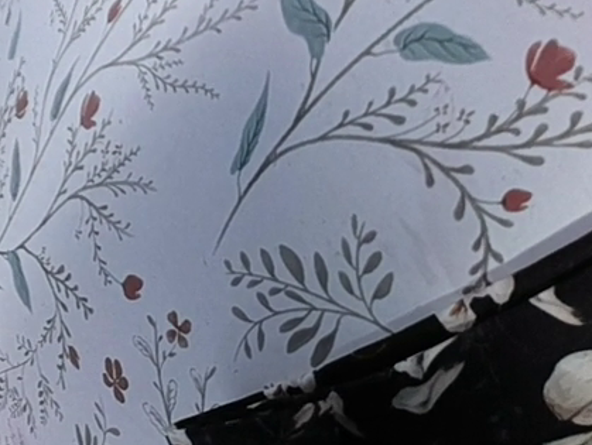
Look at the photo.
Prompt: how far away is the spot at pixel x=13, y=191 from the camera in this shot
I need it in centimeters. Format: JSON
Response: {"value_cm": 22}

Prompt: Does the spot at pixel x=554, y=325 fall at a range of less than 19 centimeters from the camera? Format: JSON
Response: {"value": true}

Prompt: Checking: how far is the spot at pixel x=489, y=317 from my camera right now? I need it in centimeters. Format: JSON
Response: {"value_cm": 9}

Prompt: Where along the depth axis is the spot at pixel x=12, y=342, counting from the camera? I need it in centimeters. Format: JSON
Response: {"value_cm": 23}

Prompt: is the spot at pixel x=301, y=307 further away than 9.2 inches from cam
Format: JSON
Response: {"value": false}

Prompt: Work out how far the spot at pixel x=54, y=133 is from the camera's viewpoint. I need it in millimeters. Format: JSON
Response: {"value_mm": 197}

